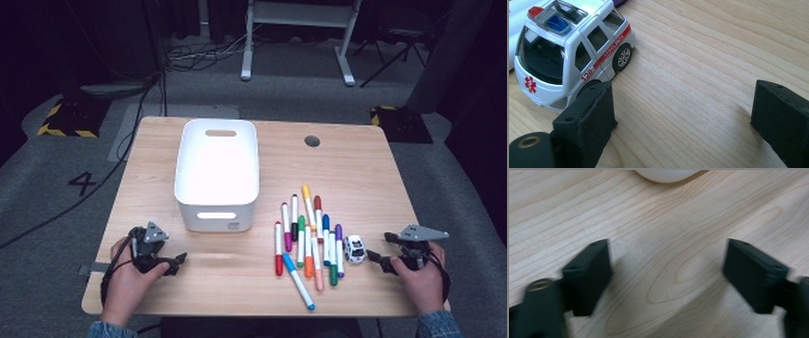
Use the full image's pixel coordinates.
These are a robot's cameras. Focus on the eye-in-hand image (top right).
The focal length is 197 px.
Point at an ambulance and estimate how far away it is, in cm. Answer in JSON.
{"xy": [571, 42], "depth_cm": 8.5}
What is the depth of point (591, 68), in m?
0.10
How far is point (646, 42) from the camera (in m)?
0.13
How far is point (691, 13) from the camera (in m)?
0.14
